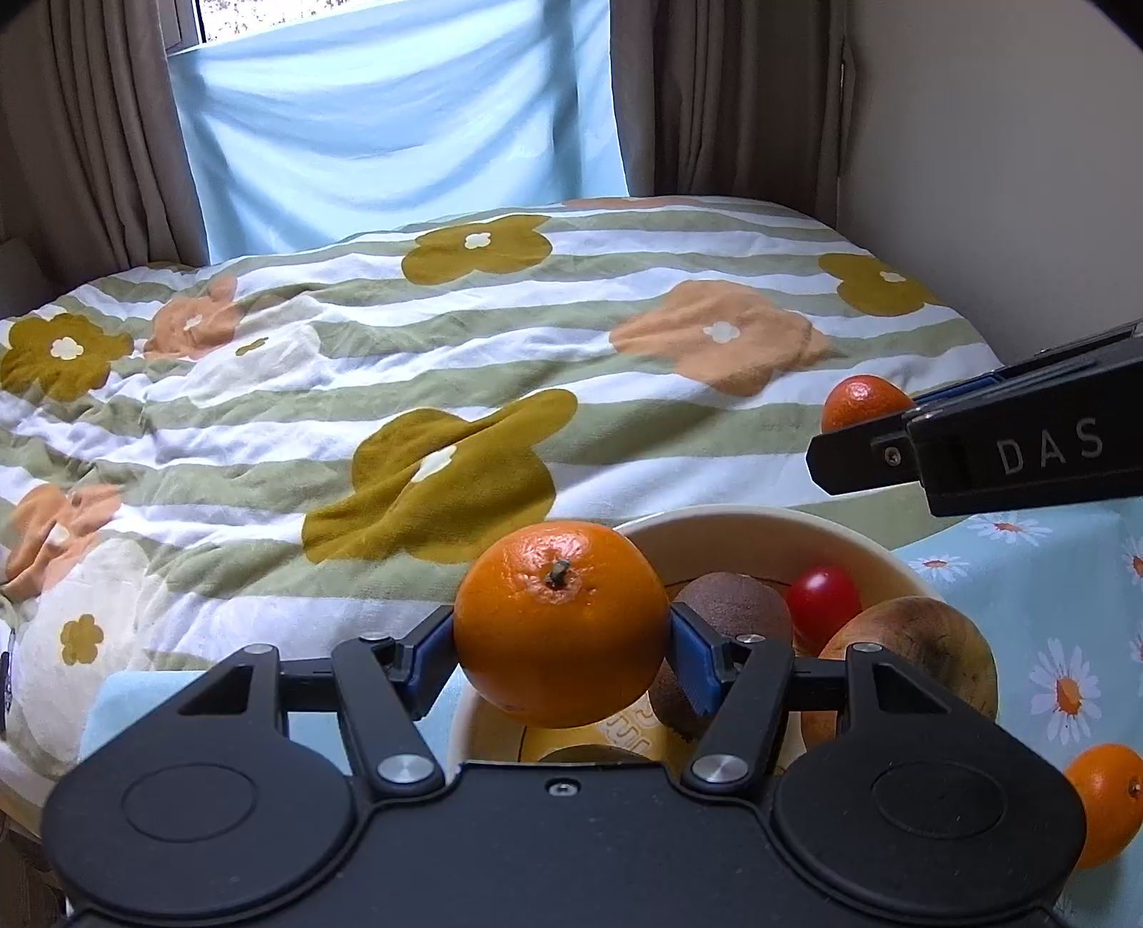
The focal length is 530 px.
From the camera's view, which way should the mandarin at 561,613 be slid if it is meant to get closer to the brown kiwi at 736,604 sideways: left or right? right
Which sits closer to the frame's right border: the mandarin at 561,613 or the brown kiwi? the brown kiwi
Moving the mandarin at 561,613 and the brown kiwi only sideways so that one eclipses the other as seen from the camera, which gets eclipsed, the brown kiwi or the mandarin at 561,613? the brown kiwi
